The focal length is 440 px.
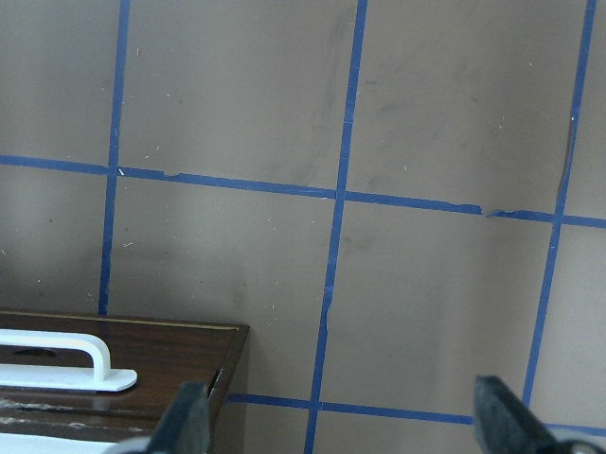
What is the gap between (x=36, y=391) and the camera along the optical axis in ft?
1.058

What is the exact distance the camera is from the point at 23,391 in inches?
12.52

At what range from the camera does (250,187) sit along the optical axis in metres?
0.470

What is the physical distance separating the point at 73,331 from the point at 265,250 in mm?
208

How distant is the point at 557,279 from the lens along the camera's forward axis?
1.583 ft

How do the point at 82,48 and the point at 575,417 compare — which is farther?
the point at 575,417

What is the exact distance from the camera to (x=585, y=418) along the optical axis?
0.500 m

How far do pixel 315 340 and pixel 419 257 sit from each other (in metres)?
0.146

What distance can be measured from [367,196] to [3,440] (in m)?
0.366

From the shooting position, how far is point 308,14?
45.1cm

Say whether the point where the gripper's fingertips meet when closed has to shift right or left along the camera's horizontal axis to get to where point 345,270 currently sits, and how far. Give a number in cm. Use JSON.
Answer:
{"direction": "right", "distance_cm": 3.2}

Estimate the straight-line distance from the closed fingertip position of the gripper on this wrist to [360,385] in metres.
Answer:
0.358

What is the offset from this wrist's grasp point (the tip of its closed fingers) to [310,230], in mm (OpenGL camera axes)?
(-6, 56, -315)

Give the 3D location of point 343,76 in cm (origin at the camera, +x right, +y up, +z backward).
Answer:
(4.1, 15.9, -45.8)

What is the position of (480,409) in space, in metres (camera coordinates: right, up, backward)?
(0.056, -0.057, -0.139)

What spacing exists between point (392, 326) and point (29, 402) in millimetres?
342

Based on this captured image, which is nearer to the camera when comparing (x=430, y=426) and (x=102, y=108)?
(x=102, y=108)

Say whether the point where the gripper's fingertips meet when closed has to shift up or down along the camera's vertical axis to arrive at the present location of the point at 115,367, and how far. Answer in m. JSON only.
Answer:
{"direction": "down", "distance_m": 0.059}

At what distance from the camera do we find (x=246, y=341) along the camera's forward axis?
1.600 ft

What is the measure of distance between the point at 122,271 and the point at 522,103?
46.3 centimetres

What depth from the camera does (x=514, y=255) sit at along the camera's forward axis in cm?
47.9

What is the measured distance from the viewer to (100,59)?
0.454m

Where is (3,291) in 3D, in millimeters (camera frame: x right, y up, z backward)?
(-330, -69, -480)

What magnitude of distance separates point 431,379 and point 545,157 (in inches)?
10.74
